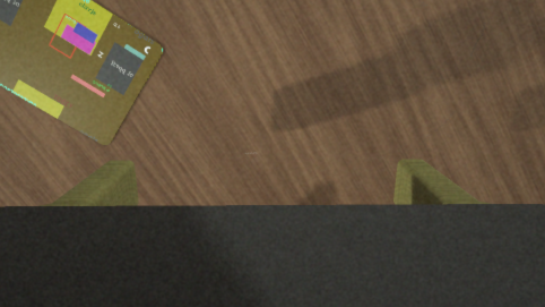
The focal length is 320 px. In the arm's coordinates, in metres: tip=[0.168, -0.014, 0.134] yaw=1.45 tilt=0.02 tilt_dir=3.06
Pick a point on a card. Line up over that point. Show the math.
Card: pixel (46, 39)
Spot straight below the gripper: (266, 148)
Offset right in the picture ≈ -0.093 m
Offset up in the picture ≈ 0.049 m
Picture right, in the arm's axes = (cos(yaw), sin(yaw)) = (cos(1.45), sin(1.45)) = (0.121, 0.993)
Picture up, in the arm's axes = (-sin(yaw), cos(yaw)) = (-0.993, 0.121)
Move = offset right × picture right + offset up × picture up = -0.093 × (0.121, 0.993) + 0.049 × (-0.993, 0.121) = (-0.060, -0.086) m
Target = tip + move = (0.168, -0.014) + (-0.060, -0.086) = (0.108, -0.100) m
Length of the move = √((-0.060)² + (-0.086)²) = 0.105 m
Lined up already (within 0.02 m)? 0.105 ≥ 0.02, so no
